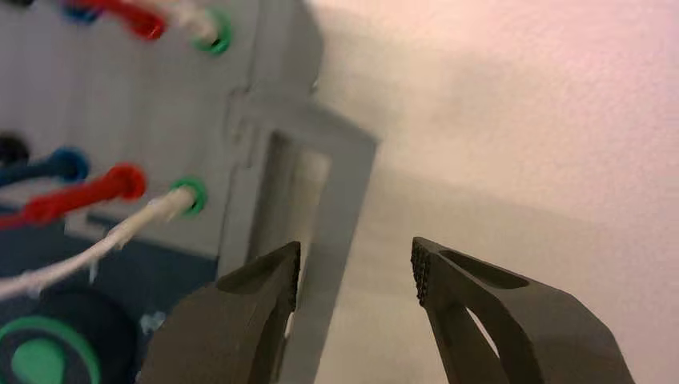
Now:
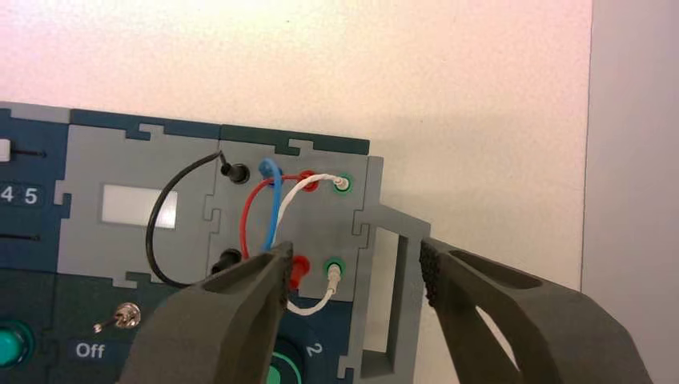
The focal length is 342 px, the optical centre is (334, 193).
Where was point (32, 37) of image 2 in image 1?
out of view
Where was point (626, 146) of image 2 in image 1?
out of view
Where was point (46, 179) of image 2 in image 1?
out of view
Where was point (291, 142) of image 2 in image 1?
out of view
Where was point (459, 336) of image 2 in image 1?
on the gripper
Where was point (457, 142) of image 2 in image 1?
out of view
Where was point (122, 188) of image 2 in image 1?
out of view
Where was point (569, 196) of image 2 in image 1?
out of view
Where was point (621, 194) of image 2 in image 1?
out of view
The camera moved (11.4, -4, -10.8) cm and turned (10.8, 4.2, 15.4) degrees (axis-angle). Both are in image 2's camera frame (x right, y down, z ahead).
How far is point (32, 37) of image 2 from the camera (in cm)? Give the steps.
In image 1: out of view, so can't triangulate
Depth ≈ 30.5 cm
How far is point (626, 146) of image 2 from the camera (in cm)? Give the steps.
In image 1: out of view, so can't triangulate
Depth ≈ 30.5 cm
